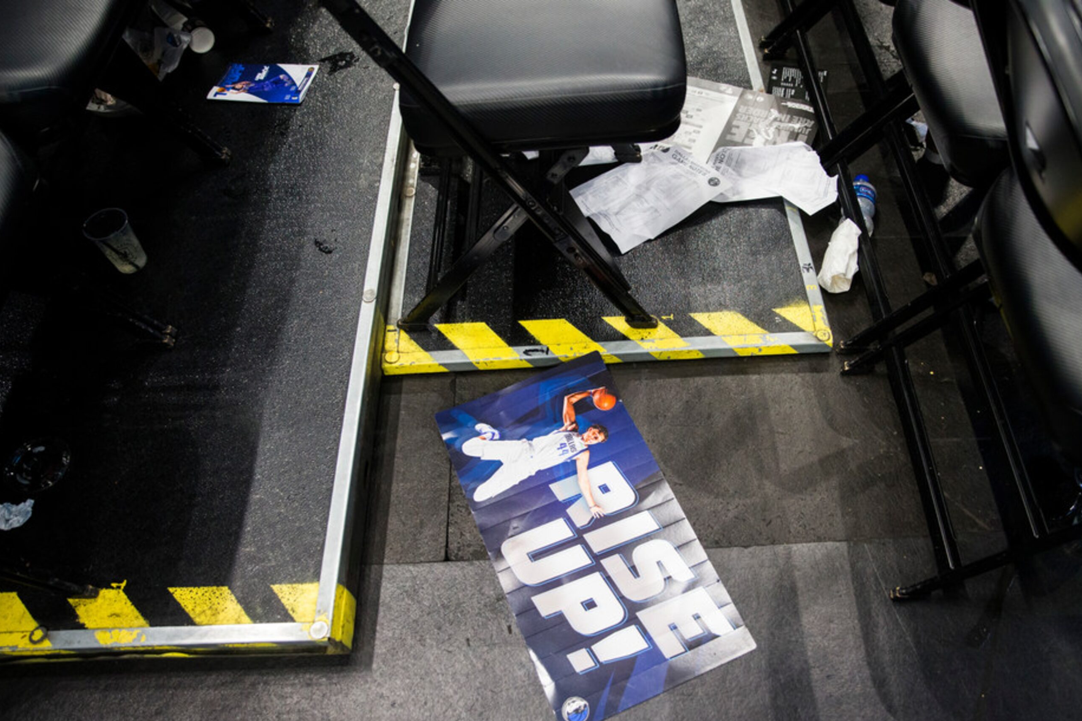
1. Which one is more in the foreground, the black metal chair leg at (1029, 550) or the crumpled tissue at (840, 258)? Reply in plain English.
The black metal chair leg is closer.
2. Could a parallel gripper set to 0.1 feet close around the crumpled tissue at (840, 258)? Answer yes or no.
No
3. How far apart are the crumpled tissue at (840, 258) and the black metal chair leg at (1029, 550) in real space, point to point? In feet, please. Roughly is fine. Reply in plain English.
Close to 2 feet.
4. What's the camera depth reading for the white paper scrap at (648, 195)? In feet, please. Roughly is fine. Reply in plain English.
The camera is 5 feet from the white paper scrap at (648, 195).
